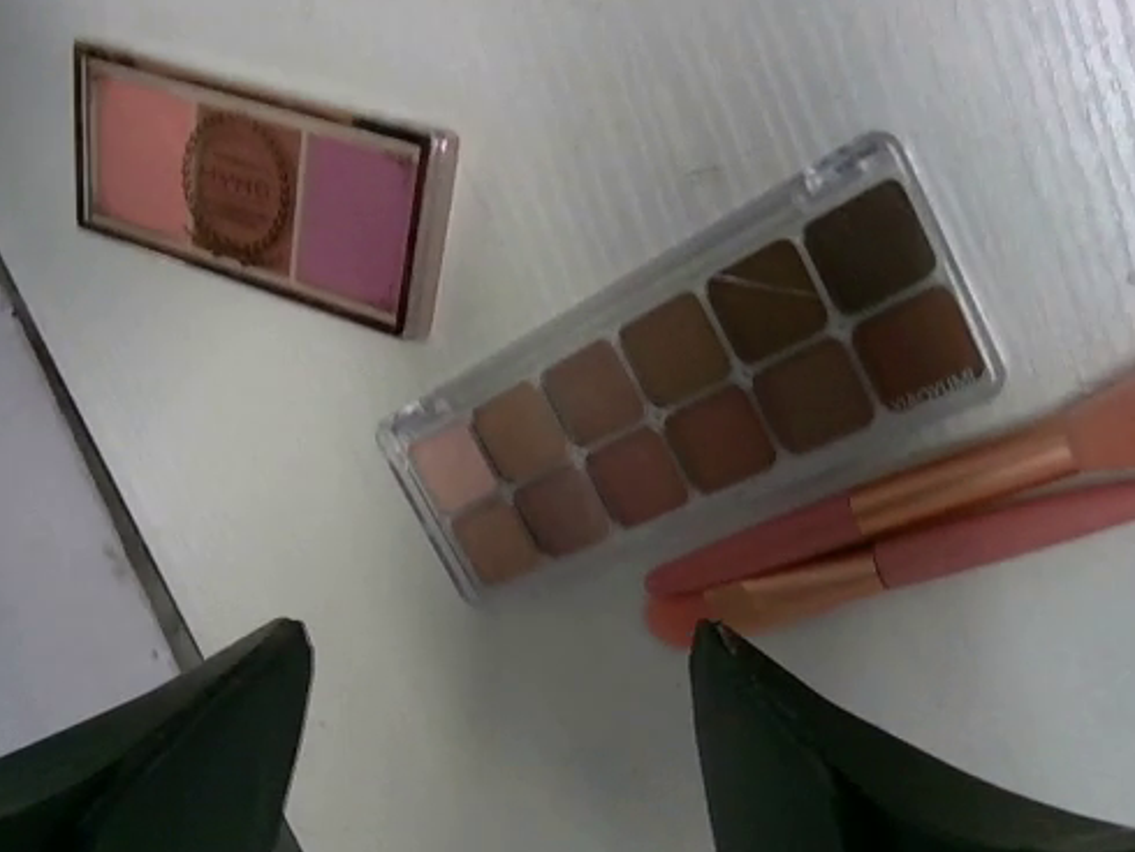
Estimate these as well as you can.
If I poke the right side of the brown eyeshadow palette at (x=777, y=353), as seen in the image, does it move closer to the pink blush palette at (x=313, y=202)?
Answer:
yes
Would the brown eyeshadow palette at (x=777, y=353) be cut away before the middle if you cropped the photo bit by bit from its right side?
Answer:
yes
